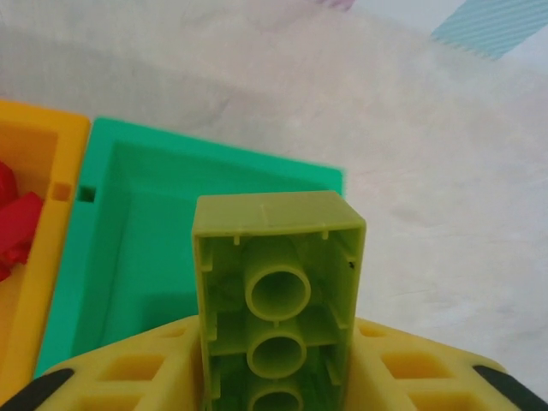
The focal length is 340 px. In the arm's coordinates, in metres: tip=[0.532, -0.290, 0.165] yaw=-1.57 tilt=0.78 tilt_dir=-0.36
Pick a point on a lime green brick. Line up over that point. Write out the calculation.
Lime green brick: pixel (275, 256)
Going straight down, the gripper lands at: (272, 333)
Gap right in the image ≈ -0.008 m
Gap up in the image ≈ 0.018 m
Image right, in the arm's axes = (cos(yaw), sin(yaw)) = (cos(-1.57), sin(-1.57)) = (0.001, -1.000)
Image up, in the arm's axes = (-sin(yaw), cos(yaw)) = (1.000, 0.001)
Move = gap right * image right + gap up * image up = -0.008 * (0.001, -1.000) + 0.018 * (1.000, 0.001) = (0.018, 0.008) m
New position = tip + move = (0.532, -0.290) + (0.018, 0.008) = (0.550, -0.282) m
Length of the move = sqrt(0.018^2 + 0.008^2) = 0.01970 m
Lined up already (within 0.02 m)? 0.01970 < 0.02, so yes
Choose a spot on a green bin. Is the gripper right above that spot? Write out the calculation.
Green bin: pixel (120, 256)
Going straight down, the gripper lands at: (272, 333)
Gap right in the image ≈ -0.051 m
Gap up in the image ≈ 0.034 m
Image right, in the arm's axes = (cos(yaw), sin(yaw)) = (cos(-1.57), sin(-1.57)) = (0.001, -1.000)
Image up, in the arm's axes = (-sin(yaw), cos(yaw)) = (1.000, 0.001)
Move = gap right * image right + gap up * image up = -0.051 * (0.001, -1.000) + 0.034 * (1.000, 0.001) = (0.034, 0.051) m
New position = tip + move = (0.532, -0.290) + (0.034, 0.051) = (0.566, -0.239) m
Length of the move = sqrt(0.034^2 + 0.051^2) = 0.061 m
Lined up (within 0.02 m)? 0.061 >= 0.02, so no
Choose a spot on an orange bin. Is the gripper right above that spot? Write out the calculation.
Orange bin: pixel (38, 282)
Going straight down, the gripper lands at: (272, 333)
Gap right in the image ≈ -0.072 m
Gap up in the image ≈ 0.015 m
Image right, in the arm's axes = (cos(yaw), sin(yaw)) = (cos(-1.57), sin(-1.57)) = (0.001, -1.000)
Image up, in the arm's axes = (-sin(yaw), cos(yaw)) = (1.000, 0.001)
Move = gap right * image right + gap up * image up = -0.072 * (0.001, -1.000) + 0.015 * (1.000, 0.001) = (0.015, 0.072) m
New position = tip + move = (0.532, -0.290) + (0.015, 0.072) = (0.547, -0.218) m
Length of the move = sqrt(0.015^2 + 0.072^2) = 0.074 m
Lined up (within 0.02 m)? 0.074 >= 0.02, so no
